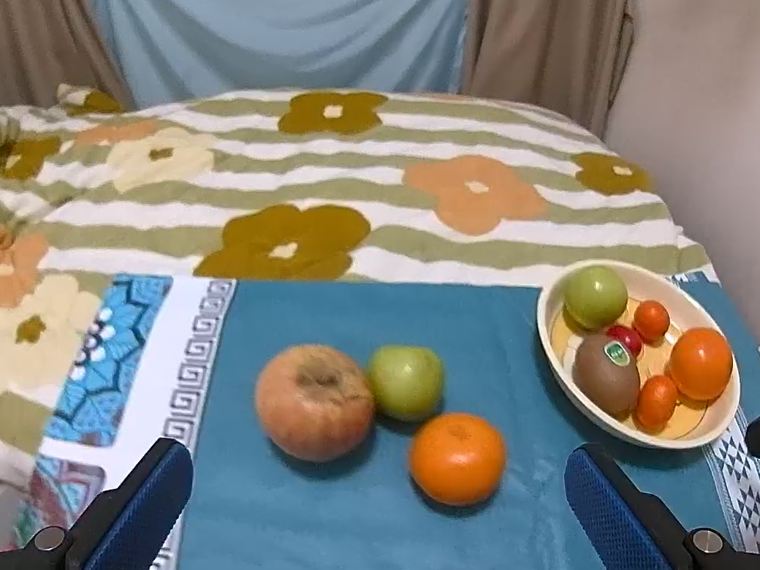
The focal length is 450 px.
Left/right direction to push the reddish apple @ (314, 411) to the orange @ (457, 457): right.
For the reddish apple @ (314, 411) to end up where the green apple @ (405, 381) is, the camera-frame move is 52mm to the right, 12mm up and 38mm forward.
